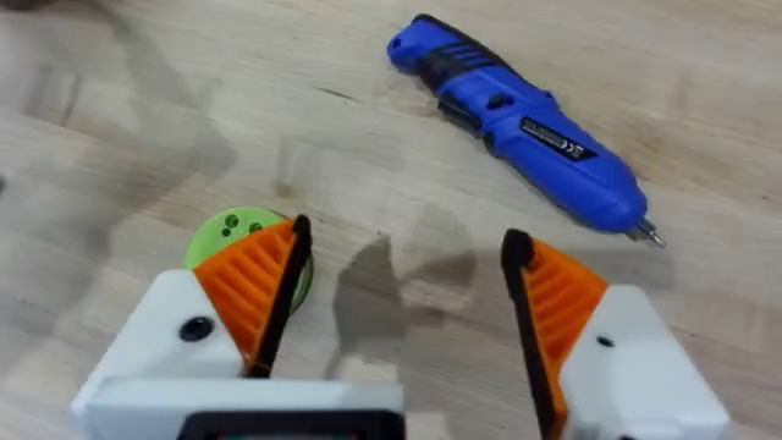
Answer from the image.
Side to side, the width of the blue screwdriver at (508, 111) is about 48 mm.
